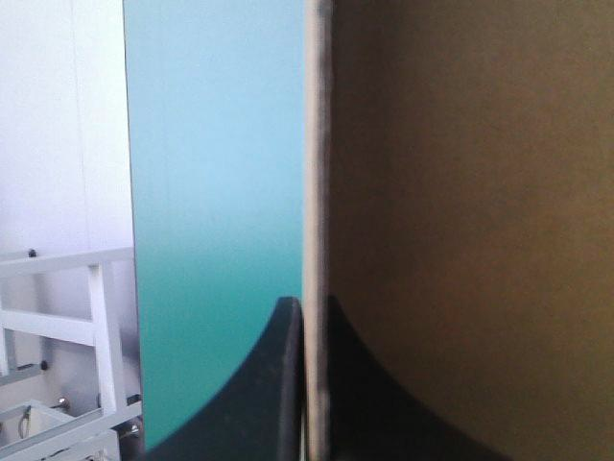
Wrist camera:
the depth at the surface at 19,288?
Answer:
1.717 m.
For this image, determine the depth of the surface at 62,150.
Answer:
1.504 m.
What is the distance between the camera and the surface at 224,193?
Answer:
0.360 m.
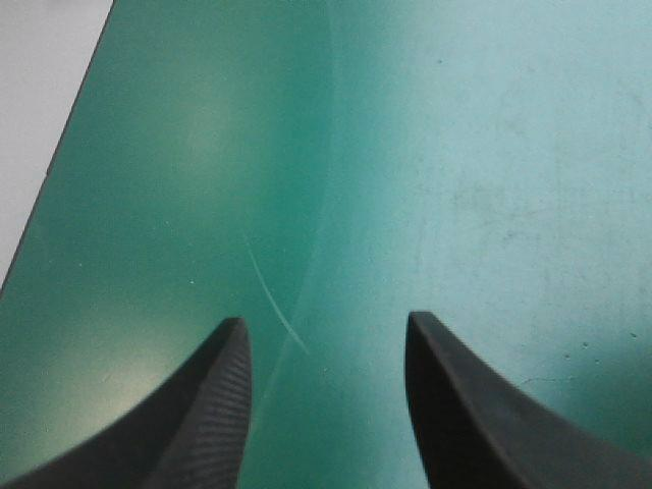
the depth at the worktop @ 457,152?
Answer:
0.358 m.
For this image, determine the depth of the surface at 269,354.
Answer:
0.317 m.
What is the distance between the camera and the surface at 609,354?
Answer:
0.307 m.
